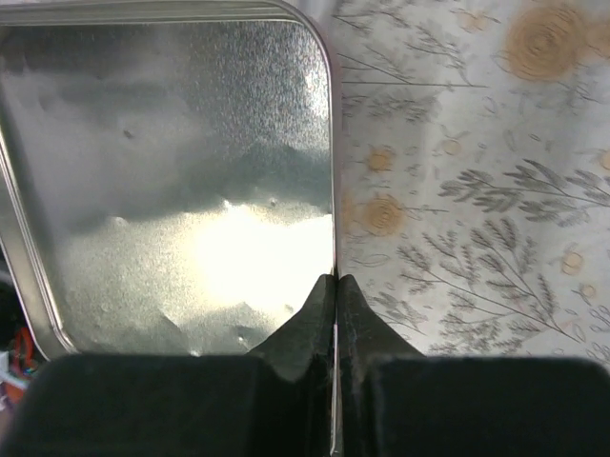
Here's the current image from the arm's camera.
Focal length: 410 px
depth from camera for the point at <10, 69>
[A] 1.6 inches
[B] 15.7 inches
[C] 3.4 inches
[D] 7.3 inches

[D]

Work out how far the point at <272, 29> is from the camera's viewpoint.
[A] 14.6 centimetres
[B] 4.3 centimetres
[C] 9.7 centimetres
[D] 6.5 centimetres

[A]

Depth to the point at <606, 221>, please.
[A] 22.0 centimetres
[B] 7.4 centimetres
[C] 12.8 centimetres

[A]

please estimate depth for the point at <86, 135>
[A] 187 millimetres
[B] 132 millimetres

[A]

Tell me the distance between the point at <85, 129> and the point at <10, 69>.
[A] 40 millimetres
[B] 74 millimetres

[A]

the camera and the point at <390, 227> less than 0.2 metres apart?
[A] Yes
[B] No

[B]

